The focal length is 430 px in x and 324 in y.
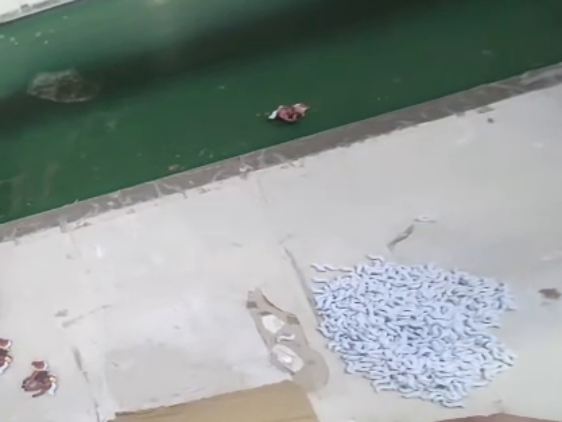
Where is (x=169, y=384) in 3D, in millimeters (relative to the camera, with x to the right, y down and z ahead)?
(-67, 156, 276)

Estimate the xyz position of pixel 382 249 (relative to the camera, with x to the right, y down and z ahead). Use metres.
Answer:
(0.075, 0.042, 0.391)

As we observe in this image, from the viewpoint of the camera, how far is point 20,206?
37.9cm

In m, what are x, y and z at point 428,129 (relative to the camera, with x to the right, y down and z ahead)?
(0.111, -0.080, 0.485)

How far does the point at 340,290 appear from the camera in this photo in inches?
13.74

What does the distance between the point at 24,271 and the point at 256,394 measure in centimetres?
23.1

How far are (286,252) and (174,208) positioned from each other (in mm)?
108

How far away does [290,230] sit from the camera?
0.391 meters

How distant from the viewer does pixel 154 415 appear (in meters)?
0.254

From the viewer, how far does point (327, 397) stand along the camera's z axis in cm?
29.1

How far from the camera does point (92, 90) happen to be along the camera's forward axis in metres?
0.510

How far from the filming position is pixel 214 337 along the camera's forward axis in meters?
0.311

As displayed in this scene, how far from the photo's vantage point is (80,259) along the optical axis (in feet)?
1.124

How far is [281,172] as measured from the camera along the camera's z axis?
0.433 m
